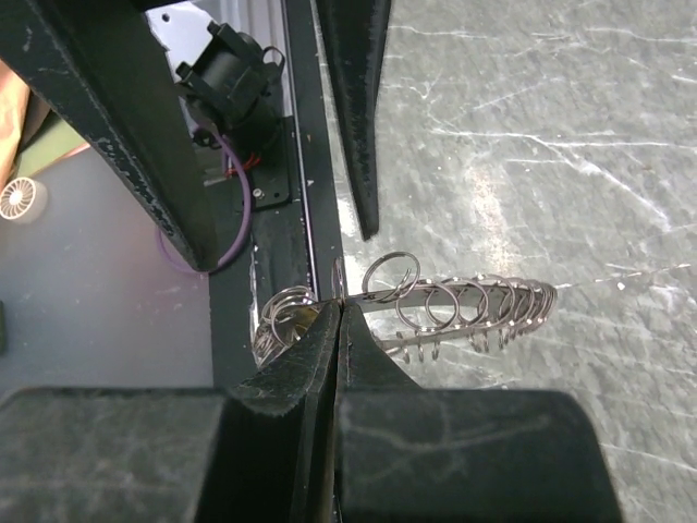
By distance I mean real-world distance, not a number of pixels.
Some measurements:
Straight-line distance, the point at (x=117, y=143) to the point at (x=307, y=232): 38.5 cm.
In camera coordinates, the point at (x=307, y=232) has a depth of 47.7 cm.
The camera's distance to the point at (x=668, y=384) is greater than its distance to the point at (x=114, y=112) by 27.0 cm.
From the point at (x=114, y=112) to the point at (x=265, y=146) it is 43.4 cm.
